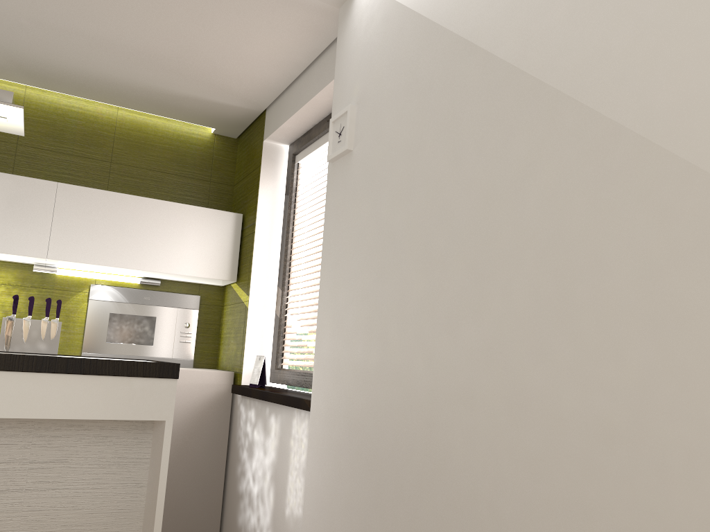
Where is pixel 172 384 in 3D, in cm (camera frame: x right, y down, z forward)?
(-63, 41, 213)

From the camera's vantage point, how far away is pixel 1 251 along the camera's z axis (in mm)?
3229

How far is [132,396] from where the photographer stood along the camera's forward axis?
2.06 meters

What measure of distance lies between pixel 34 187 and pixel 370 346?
234 centimetres

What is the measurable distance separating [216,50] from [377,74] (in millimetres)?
1198

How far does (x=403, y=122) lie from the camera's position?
2006 millimetres

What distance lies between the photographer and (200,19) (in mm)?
2784

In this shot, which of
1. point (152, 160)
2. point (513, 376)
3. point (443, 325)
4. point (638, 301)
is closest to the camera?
point (638, 301)

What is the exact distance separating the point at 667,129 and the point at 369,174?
117 cm

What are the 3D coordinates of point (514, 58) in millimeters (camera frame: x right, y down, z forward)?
(401, -521, 1543)

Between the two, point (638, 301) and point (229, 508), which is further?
point (229, 508)

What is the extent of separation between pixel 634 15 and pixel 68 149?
3.43m

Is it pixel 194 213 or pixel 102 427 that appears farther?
pixel 194 213

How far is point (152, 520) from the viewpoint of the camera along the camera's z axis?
208 centimetres

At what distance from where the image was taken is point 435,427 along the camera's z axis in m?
1.64

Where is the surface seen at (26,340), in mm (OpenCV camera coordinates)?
(-1816, 411, 3394)

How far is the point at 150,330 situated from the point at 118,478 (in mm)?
1732

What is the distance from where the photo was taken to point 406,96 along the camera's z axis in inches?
79.1

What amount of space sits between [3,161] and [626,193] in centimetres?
354

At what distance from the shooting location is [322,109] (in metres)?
3.23

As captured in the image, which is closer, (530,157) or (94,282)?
(530,157)

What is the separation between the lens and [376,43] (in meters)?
2.26

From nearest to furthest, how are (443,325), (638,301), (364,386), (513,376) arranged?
(638,301) → (513,376) → (443,325) → (364,386)
